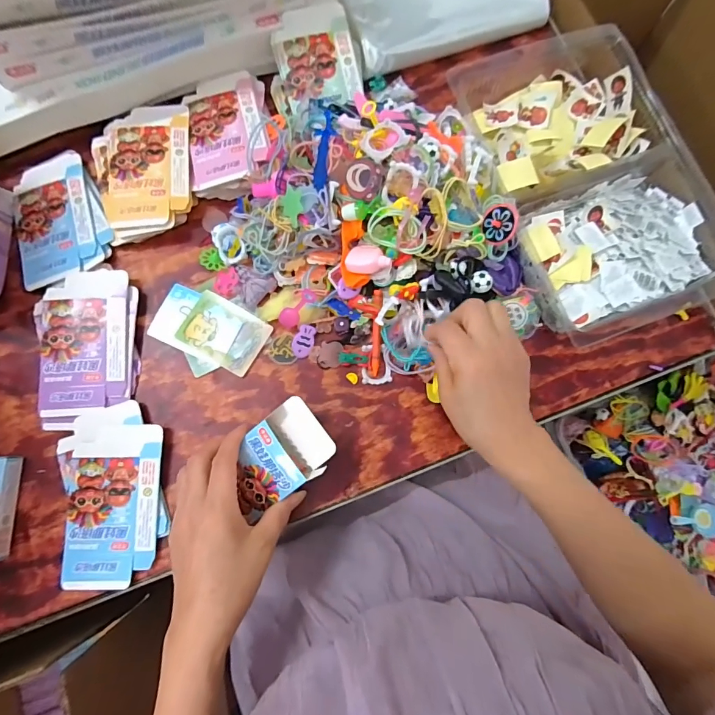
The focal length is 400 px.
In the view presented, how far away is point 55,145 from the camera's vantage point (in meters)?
0.454

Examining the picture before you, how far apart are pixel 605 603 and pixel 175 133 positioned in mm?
614

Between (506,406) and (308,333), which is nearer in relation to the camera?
(506,406)

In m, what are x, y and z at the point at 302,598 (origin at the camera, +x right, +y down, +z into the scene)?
(-0.050, 0.220, 0.360)

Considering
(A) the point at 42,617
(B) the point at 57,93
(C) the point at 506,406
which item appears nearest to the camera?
(C) the point at 506,406

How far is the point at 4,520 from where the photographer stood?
372mm

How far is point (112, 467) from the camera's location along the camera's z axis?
1.244ft

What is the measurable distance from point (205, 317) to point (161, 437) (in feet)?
0.429

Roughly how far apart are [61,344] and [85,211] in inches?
5.91

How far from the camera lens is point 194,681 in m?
0.276

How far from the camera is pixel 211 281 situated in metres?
0.431

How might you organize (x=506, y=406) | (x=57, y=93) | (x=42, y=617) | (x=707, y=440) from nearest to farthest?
(x=506, y=406) → (x=42, y=617) → (x=57, y=93) → (x=707, y=440)

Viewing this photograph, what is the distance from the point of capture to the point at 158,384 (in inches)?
16.14

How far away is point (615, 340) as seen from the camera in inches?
16.96

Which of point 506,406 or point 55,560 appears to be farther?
point 55,560

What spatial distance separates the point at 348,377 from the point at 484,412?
0.152 m

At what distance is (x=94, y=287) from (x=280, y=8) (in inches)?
14.38

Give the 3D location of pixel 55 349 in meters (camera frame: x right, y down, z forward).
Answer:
(-0.306, -0.008, 0.400)

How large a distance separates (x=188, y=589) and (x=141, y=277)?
0.317 meters

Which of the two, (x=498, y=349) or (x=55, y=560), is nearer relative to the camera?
(x=498, y=349)

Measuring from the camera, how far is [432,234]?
39.4 centimetres

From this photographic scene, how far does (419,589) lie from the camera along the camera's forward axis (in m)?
0.339

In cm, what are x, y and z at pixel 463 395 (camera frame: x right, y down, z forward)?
(8.6, 3.0, 32.0)
